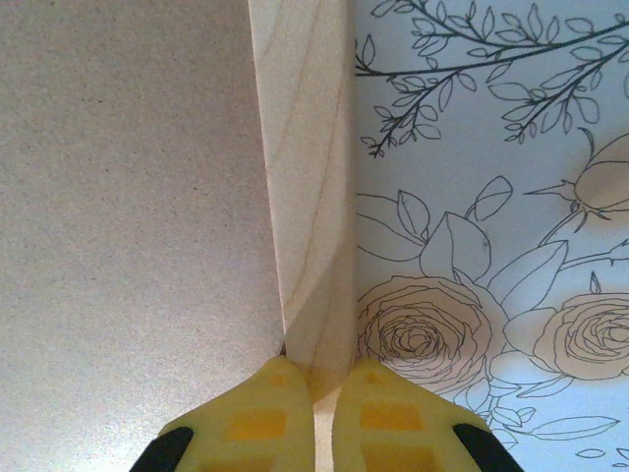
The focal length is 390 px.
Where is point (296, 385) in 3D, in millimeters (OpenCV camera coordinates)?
(-4, 31, 78)

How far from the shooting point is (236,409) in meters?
0.07

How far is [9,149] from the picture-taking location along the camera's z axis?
9.2 centimetres

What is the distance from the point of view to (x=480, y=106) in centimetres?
7.2

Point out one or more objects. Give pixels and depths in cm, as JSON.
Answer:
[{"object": "moulding", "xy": [306, 147], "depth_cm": 7.5}]

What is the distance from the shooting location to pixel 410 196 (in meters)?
0.08

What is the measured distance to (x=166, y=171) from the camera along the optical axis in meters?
0.09

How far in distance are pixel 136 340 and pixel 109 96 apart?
0.224ft

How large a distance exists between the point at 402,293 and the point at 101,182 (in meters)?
0.08

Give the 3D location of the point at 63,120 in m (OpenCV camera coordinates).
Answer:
(-0.057, -0.026, 0.086)

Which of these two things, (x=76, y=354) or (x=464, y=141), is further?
(x=76, y=354)

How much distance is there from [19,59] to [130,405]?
0.342 ft

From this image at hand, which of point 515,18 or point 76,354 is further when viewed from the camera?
point 76,354

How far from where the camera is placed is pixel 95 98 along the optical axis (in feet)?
0.27

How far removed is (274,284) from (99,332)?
60 mm

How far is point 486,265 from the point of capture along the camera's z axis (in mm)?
85

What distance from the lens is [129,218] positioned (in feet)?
0.31

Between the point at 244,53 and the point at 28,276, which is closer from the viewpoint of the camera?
the point at 244,53
